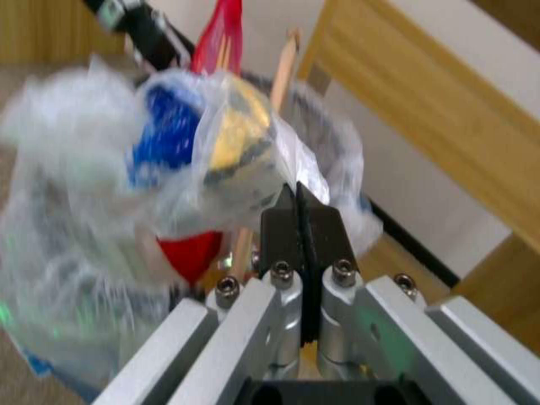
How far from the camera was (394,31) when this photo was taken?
0.30m

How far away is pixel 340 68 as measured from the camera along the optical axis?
33.7 centimetres

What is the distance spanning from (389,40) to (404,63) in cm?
2.7

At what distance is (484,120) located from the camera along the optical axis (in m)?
0.30

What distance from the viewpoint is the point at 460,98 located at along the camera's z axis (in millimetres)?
303

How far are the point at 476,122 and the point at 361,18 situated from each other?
0.16 meters

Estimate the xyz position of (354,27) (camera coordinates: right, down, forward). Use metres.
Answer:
(0.097, -0.153, 0.318)

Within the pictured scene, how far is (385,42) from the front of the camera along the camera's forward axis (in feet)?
1.02

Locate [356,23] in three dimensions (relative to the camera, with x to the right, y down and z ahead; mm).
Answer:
(99, -155, 315)

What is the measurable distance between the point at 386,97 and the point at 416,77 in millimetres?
34

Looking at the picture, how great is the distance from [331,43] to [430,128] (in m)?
0.14

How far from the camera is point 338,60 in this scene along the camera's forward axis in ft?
1.10

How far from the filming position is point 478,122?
30.4cm

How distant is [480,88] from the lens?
29.4 cm

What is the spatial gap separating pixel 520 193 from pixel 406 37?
18.7 centimetres

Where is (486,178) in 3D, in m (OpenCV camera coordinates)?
(0.251, -0.021, 0.317)

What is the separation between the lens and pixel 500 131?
0.981 feet
